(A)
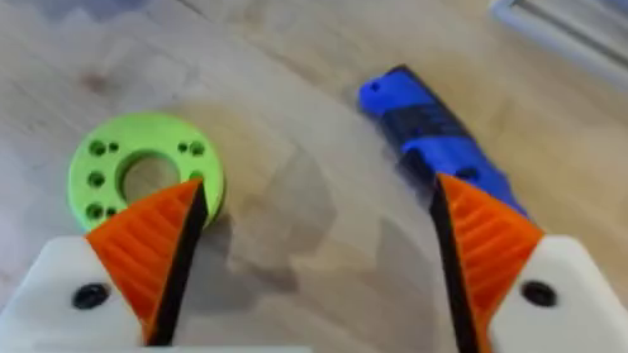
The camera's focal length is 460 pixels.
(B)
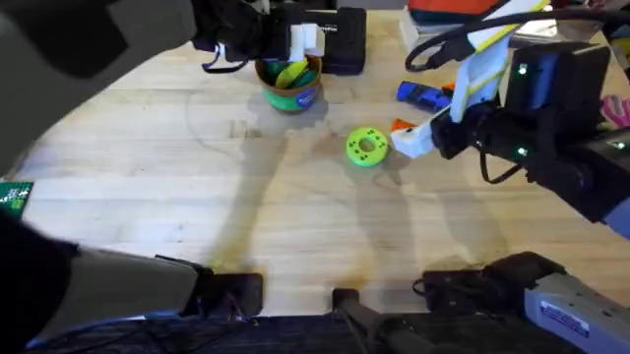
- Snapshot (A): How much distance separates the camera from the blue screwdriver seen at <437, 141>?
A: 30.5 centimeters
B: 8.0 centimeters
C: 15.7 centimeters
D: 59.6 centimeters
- A
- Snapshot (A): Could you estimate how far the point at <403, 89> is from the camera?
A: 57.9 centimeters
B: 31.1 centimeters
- B
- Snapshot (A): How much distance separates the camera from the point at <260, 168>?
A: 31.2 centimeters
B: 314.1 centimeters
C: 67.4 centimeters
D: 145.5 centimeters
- A
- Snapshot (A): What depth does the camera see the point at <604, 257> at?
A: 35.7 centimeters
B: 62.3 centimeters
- A
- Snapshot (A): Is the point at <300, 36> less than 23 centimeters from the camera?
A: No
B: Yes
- A
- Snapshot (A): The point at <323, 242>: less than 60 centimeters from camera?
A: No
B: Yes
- B
